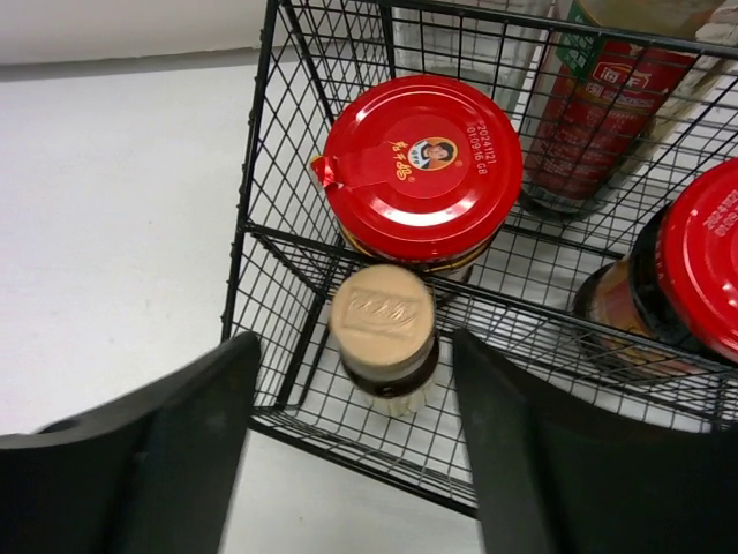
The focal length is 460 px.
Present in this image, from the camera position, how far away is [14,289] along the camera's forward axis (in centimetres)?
35.9

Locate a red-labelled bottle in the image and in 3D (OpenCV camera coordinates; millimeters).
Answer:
[594,104], at (79, -62, 159)

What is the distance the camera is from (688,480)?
4.1 centimetres

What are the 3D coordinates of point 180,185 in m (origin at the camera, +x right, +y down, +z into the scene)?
(-0.152, -0.076, 0.362)

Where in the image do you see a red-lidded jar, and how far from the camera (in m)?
[418,162], 0.146 m

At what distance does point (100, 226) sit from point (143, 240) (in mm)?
42

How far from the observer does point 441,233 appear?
141mm

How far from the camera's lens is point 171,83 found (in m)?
0.391

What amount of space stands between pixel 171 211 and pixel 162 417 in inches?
12.22

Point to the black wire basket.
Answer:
[260,231]

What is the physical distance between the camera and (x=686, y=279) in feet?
0.426

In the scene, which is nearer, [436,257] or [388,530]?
[436,257]

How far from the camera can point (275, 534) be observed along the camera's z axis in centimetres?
28.5

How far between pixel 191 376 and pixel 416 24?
12.8cm

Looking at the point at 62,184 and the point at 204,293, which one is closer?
the point at 204,293

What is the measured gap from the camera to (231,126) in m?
0.370

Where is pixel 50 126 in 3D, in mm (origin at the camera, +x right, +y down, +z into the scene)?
(-283, -136, 397)

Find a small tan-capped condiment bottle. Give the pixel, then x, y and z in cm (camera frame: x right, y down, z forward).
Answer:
(383, 317), at (0.3, 1.0, 11.9)

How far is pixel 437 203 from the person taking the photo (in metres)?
0.143

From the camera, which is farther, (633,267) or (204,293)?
(204,293)

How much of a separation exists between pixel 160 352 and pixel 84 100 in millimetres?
245
